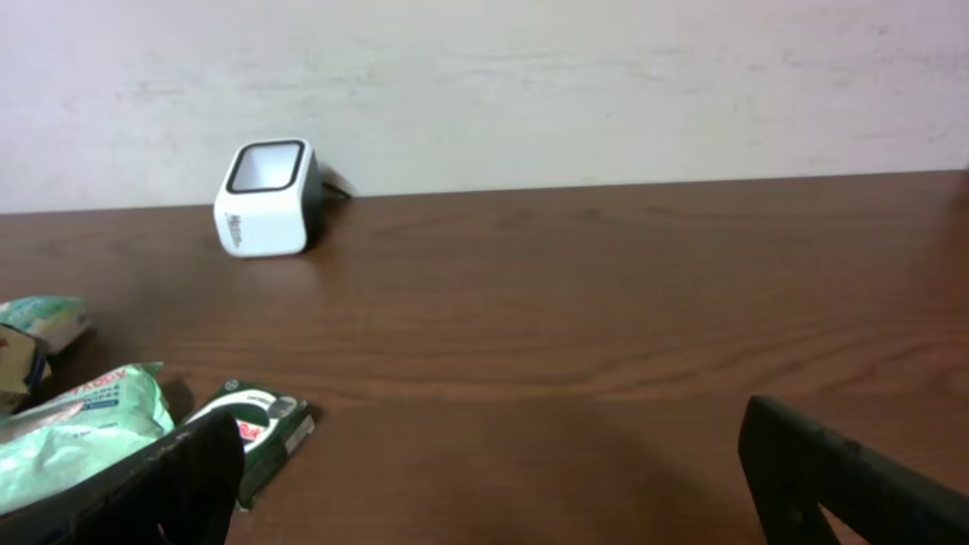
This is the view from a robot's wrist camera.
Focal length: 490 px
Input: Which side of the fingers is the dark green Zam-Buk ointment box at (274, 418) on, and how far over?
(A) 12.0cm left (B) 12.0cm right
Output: A
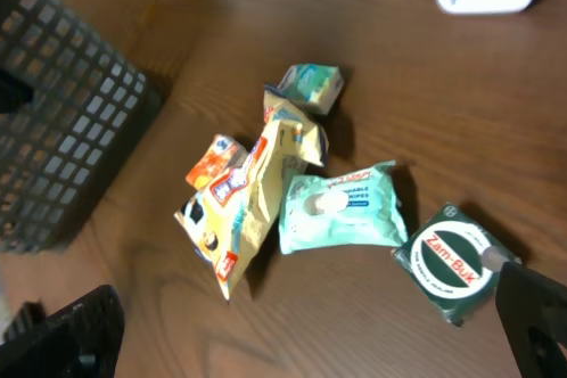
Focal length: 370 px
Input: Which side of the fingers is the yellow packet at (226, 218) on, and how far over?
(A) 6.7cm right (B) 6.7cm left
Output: B
